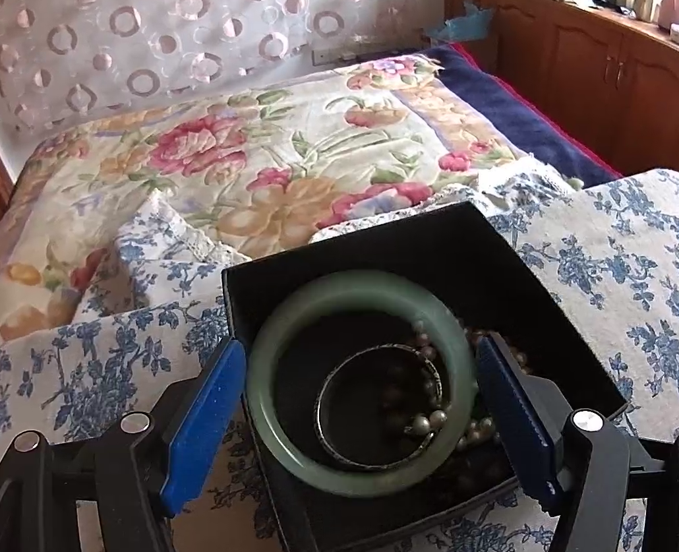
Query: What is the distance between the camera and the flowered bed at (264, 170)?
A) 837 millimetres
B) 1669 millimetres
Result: A
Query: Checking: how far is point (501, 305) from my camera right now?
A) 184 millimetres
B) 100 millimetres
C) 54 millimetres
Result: A
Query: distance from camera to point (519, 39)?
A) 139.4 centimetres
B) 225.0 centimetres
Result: A
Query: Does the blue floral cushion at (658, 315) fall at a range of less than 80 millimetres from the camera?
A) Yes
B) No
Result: B
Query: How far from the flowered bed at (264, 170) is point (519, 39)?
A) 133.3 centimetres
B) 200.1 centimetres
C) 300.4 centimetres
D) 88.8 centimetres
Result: A
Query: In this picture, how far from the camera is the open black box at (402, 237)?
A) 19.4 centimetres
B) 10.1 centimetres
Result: A
